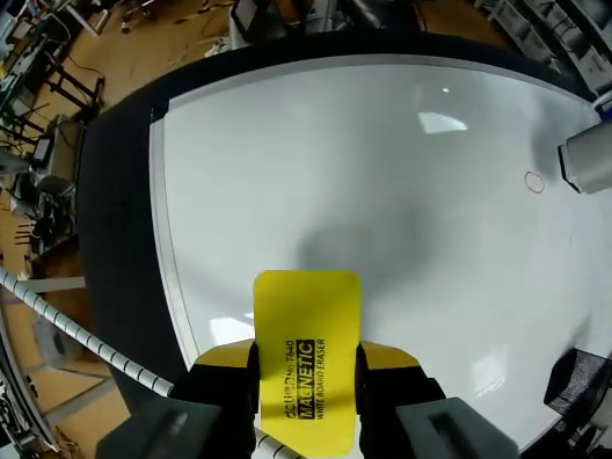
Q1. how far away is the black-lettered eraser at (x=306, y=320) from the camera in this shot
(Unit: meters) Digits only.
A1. 0.094

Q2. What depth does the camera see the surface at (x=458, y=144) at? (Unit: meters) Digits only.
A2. 0.184

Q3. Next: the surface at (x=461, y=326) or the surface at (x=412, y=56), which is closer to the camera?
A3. surface at (x=461, y=326)

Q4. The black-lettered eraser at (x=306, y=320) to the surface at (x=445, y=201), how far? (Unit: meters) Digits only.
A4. 0.156

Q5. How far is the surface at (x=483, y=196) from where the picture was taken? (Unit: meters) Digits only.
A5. 0.178

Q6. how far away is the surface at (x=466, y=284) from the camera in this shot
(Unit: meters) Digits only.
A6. 0.172

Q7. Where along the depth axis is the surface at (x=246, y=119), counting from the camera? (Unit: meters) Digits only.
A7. 0.191

